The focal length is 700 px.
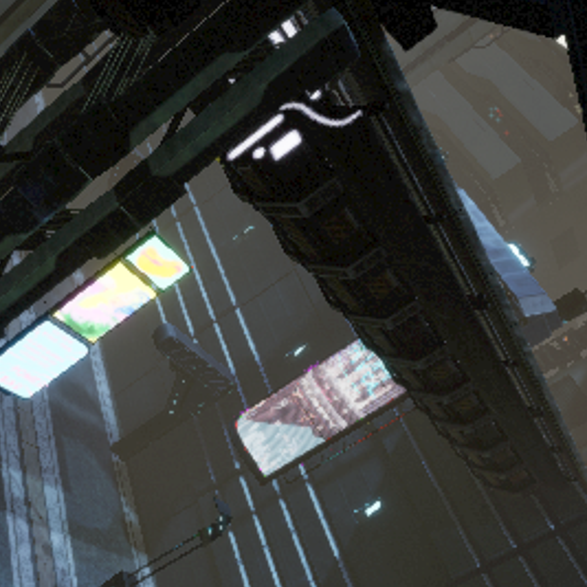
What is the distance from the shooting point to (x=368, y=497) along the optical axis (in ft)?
61.2

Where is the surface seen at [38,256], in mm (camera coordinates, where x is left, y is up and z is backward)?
(3040, 389, -8358)

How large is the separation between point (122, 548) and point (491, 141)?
28.6 metres

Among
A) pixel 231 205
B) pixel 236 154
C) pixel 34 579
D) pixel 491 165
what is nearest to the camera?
pixel 236 154

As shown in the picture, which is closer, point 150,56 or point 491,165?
point 150,56

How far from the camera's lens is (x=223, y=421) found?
2238cm

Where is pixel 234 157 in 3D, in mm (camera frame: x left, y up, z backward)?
(713, 1470, -8469)

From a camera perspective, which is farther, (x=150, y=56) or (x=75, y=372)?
(x=75, y=372)

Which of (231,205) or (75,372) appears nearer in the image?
(75,372)

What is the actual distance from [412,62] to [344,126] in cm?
2665

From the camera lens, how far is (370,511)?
18.3m

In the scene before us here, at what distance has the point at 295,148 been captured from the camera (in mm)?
8021

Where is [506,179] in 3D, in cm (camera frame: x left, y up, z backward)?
(-1050, 524, -3788)

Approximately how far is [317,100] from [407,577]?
12941 millimetres

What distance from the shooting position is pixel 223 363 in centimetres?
2364

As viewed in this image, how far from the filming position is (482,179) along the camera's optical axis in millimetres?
39796

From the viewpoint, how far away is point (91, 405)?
23.9 m

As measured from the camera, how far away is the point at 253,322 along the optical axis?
24279 mm

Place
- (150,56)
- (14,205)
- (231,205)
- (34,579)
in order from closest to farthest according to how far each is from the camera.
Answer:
(14,205), (150,56), (34,579), (231,205)

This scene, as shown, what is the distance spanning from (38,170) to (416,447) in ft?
45.1

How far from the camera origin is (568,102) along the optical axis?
39.8 m

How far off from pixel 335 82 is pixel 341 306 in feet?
11.3

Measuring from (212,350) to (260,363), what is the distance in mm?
2182
